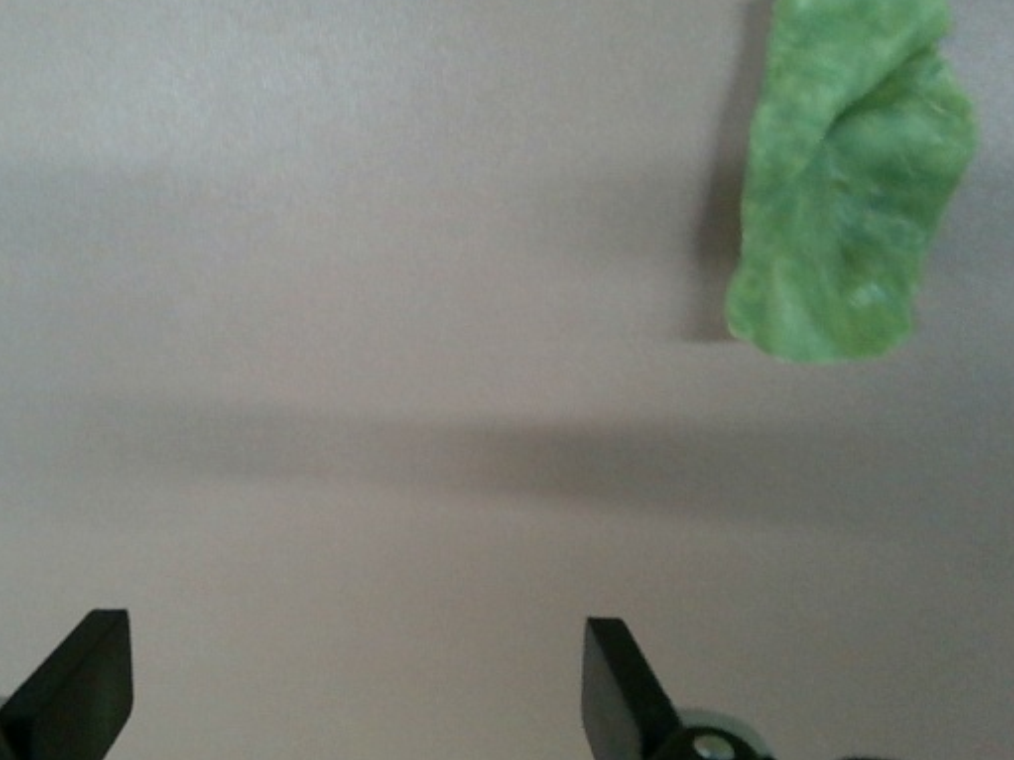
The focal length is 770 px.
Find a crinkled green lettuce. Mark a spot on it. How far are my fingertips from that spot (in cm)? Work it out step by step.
Where the fingertips would meet: at (358, 654), depth: about 16.4 cm
Crinkled green lettuce: at (862, 137), depth: about 23.0 cm
Ahead = object depth - fingertip depth = 23.0 - 16.4 = 6.6 cm
Right of the fingertips: about 14.8 cm
Down from the fingertips: about -13.0 cm
Straight-line distance = sqrt(ahead^2 + right^2 + down^2) = sqrt(6.6^2 + 14.8^2 + (-13.0)^2) = 20.8 cm
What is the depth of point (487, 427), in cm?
28.6
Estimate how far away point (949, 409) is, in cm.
25.8
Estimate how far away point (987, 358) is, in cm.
25.2
